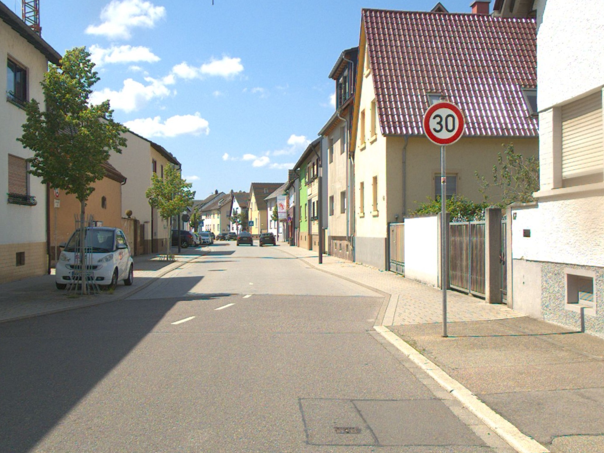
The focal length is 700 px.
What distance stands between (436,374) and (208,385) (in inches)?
97.9

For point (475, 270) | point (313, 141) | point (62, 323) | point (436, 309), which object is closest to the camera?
point (62, 323)

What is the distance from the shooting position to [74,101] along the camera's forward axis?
53.0 feet

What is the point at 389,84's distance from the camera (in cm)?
2725

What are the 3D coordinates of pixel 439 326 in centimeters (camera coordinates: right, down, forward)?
(211, 146, 1079)

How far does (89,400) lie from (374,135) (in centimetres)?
2384

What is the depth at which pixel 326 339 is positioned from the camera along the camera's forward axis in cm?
992

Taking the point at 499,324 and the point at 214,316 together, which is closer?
the point at 499,324

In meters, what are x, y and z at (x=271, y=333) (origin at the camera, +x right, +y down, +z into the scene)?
(-0.47, 1.55, 10.64)

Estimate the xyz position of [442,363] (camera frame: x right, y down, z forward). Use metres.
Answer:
(1.63, 1.52, 8.16)

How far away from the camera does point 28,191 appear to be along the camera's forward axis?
21.9m

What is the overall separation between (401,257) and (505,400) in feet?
57.5

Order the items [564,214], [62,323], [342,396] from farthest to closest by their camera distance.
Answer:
[62,323] > [564,214] > [342,396]

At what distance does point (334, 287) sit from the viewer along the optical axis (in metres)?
18.2

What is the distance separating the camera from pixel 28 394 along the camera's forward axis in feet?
21.6

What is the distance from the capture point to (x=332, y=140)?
4187cm

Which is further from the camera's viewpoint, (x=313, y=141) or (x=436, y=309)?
(x=313, y=141)

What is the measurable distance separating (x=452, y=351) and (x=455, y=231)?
8.64 meters

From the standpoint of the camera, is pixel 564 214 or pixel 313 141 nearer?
pixel 564 214

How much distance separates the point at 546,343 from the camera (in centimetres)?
912

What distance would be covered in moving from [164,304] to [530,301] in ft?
23.8

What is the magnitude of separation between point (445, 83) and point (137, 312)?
18.1 meters

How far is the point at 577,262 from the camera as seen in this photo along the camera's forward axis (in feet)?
33.5
